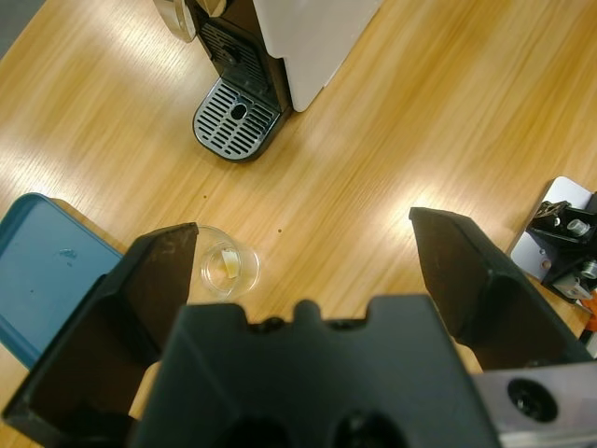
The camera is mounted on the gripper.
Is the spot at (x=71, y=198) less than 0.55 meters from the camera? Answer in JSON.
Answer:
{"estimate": true}
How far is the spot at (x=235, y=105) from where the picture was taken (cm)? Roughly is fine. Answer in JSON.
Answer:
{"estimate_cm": 30}
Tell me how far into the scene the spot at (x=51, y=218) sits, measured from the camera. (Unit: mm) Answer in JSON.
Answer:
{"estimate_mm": 332}
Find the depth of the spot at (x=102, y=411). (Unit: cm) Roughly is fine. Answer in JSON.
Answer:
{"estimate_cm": 7}
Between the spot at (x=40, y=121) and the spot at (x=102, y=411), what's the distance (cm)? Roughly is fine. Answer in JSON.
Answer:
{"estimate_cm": 45}
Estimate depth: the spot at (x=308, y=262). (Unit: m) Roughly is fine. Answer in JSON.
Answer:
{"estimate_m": 0.31}
